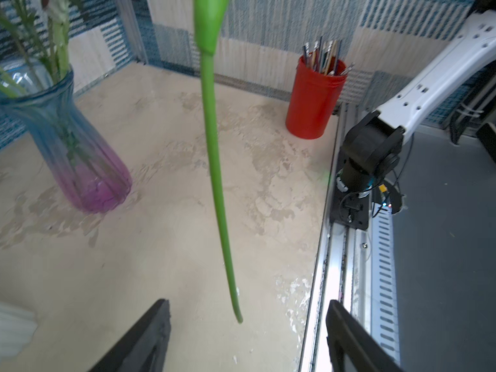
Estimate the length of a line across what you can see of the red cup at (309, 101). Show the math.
True size: about 14.8 cm
Edge pixels: (295, 135), (321, 73)
Size in pixels = sqrt((321 - 295)^2 + (135 - 73)^2) = 67 px
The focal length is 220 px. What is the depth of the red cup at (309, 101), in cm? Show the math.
Depth = focal length * true size / size in pixels = 220 * 14.8 / 67 = 48.6 cm
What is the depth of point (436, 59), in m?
0.340
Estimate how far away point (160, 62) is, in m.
0.803
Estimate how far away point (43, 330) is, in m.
0.296
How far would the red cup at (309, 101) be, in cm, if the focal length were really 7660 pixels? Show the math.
Depth = focal length * true size / size in pixels = 7660 * 14.8 / 67 = 1692.1 cm
